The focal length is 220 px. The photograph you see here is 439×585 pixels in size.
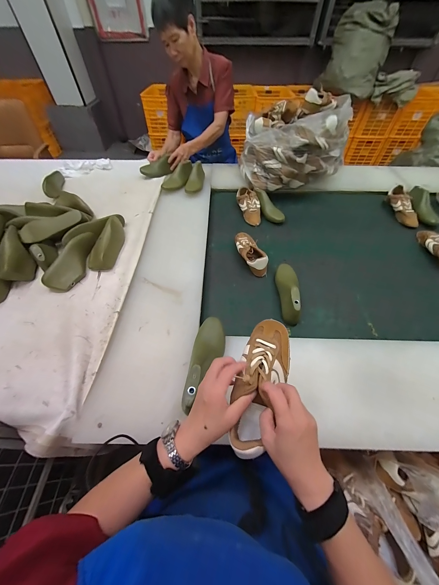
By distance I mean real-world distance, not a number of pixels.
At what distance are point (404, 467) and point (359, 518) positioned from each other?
151 millimetres

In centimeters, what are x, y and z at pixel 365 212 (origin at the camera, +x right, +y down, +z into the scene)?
(70.9, -38.6, 104.3)

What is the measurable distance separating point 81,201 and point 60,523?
981 millimetres

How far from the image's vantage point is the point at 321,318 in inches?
26.37

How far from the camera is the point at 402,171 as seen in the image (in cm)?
119.5

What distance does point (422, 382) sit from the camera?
51.3 cm

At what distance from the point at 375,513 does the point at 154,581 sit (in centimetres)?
55.4

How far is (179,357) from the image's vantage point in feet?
1.810

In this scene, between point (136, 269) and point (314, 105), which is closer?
point (136, 269)

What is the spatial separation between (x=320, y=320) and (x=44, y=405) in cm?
75.7

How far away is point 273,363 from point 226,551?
221 mm

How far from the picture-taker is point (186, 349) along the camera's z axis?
1.850 ft

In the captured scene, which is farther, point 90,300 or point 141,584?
point 90,300

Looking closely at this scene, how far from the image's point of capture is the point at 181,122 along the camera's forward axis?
4.277ft

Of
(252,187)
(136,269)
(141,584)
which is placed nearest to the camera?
(141,584)

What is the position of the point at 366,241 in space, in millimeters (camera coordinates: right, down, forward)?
(603, -208, 884)

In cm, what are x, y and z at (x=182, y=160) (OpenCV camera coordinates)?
(-20.0, -70.3, 114.6)

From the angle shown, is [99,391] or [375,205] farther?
[375,205]

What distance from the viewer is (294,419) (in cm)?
27.7

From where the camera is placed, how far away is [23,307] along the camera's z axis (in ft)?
2.094

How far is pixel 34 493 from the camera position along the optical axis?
0.577 meters

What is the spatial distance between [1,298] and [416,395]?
3.815 ft

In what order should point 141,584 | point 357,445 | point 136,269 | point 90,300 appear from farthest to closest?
point 136,269 → point 90,300 → point 357,445 → point 141,584
